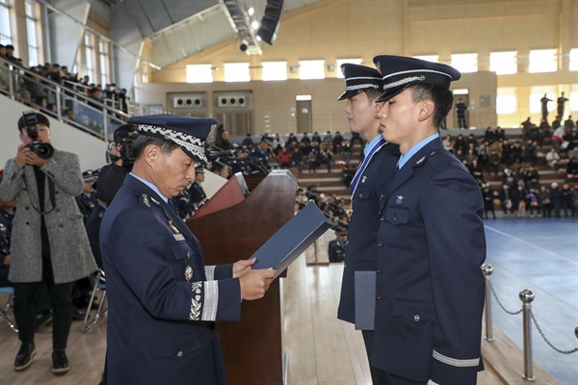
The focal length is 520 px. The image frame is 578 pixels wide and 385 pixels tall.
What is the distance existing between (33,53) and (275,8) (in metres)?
6.73

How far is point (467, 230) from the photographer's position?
144cm

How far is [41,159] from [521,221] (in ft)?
47.1

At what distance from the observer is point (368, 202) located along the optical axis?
6.92 ft

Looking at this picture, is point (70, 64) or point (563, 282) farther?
point (70, 64)

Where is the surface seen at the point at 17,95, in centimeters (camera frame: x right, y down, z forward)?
(-375, -134, 720)

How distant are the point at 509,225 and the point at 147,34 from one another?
49.8 ft

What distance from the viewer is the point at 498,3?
81.5 feet

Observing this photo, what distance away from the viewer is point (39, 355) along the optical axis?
3539mm

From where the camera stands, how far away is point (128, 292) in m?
1.50

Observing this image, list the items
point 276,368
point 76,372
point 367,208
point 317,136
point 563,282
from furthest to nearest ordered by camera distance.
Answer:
point 317,136 → point 563,282 → point 76,372 → point 276,368 → point 367,208

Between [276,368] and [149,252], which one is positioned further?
[276,368]

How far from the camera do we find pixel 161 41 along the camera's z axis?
949 inches

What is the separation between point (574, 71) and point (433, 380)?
2725 centimetres

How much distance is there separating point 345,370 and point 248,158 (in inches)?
63.2

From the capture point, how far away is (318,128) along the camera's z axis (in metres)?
25.1

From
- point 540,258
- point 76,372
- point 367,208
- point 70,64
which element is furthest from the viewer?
point 70,64

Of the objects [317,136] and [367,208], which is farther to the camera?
[317,136]

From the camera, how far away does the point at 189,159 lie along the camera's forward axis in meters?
1.57

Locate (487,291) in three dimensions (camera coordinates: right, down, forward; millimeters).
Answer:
(1624, 806, 4246)

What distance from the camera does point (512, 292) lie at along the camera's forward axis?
6949mm

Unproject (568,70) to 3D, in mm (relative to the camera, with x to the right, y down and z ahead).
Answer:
(13228, -5760, 24578)

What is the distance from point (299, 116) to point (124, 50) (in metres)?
8.61
